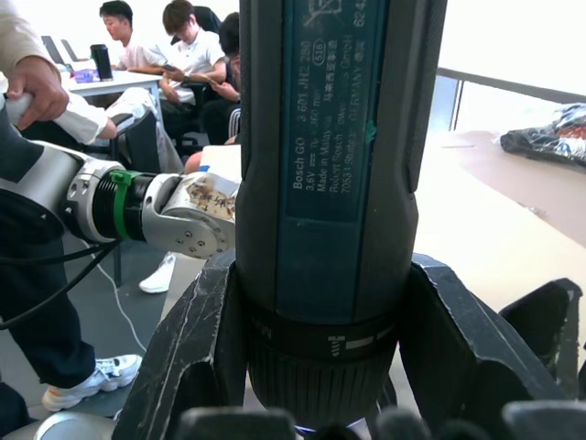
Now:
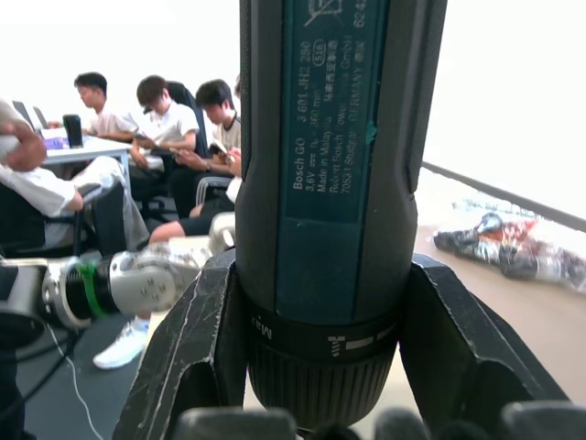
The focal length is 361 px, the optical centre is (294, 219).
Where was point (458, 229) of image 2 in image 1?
[531, 127]
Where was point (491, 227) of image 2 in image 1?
[577, 120]
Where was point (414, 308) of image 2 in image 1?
on the gripper
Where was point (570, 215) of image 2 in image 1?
out of view
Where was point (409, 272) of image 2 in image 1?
on the gripper
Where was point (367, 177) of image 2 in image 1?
on the gripper
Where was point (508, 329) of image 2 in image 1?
on the gripper
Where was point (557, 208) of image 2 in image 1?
out of view
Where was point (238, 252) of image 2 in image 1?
on the gripper
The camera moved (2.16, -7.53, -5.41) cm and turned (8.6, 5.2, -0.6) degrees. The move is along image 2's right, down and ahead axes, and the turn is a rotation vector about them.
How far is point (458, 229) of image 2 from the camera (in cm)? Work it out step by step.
Match in image 1: (531, 127)
Lens distortion: small
Without the rotation = (531, 127) rotated by (-8.6, -5.2, 0.6) degrees = (482, 188)
Disparity in y = 188 − 229 = -41 px
Pixels from centre = 188 − 219 = -31 px
Depth = (focal length × move down − pixels from centre × move ahead) ÷ disparity = (361 × (-7.53) − (-31) × (-5.41)) ÷ (-41) = (-2718.33 − 167.71) ÷ (-41) = -2886.04 ÷ (-41) = 70.4 cm
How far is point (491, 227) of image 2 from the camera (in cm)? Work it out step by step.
Match in image 1: (577, 120)
Lens distortion: small
Without the rotation = (577, 120) rotated by (-8.6, -5.2, 0.6) degrees = (521, 183)
Disparity in y = 183 − 227 = -44 px
Pixels from centre = 183 − 219 = -36 px
Depth = (focal length × move down − pixels from centre × move ahead) ÷ disparity = (361 × (-7.53) − (-36) × (-5.41)) ÷ (-44) = (-2718.33 − 194.76) ÷ (-44) = -2913.09 ÷ (-44) = 66.2 cm
